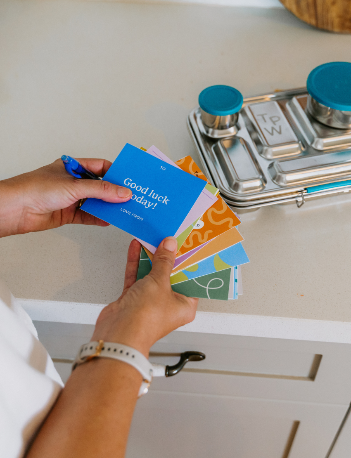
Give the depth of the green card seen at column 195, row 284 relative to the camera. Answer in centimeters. 55.5 cm
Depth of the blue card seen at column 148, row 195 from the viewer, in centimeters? 58.8 cm
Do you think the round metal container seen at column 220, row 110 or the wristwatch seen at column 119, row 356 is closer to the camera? The wristwatch
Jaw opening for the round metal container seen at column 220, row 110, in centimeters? 5.0 cm
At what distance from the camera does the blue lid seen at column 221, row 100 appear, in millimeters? 653 mm
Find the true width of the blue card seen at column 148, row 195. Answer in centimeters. 10.2 cm
